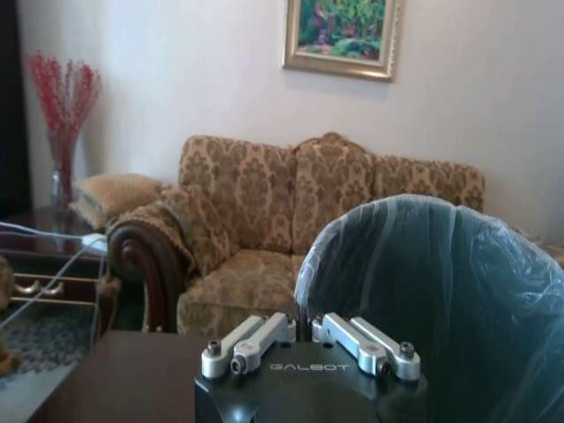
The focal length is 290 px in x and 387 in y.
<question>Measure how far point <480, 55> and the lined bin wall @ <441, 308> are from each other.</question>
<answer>2464 mm.</answer>
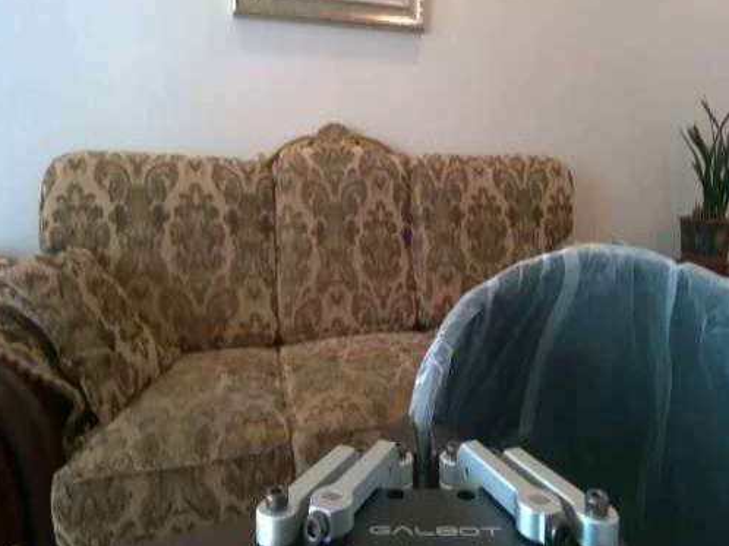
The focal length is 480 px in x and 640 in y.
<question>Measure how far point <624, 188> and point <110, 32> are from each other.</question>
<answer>2452 mm.</answer>
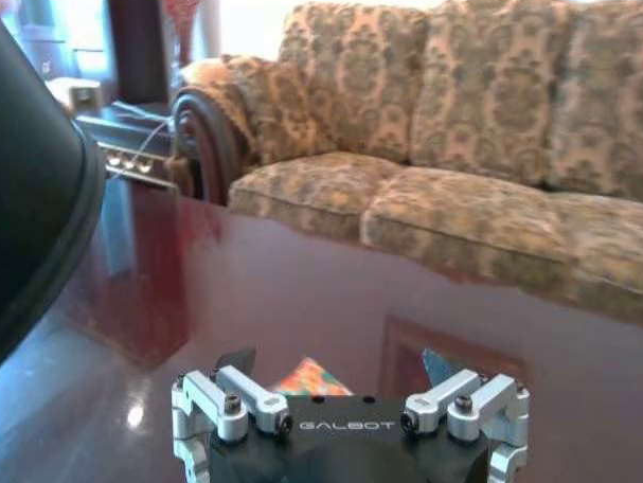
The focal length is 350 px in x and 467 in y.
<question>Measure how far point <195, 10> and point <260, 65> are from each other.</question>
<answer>1101 mm.</answer>
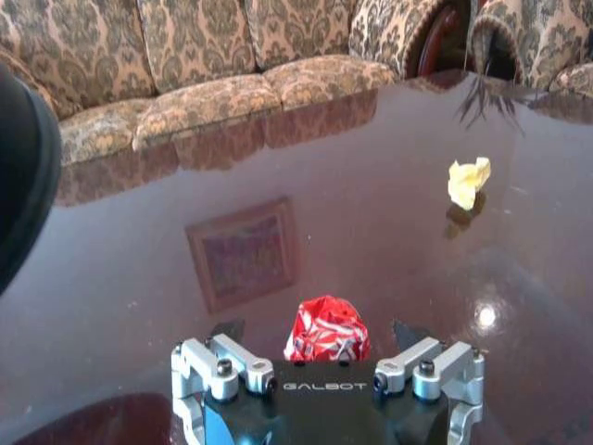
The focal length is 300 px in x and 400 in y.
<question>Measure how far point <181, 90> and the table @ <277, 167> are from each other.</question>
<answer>1129 mm.</answer>
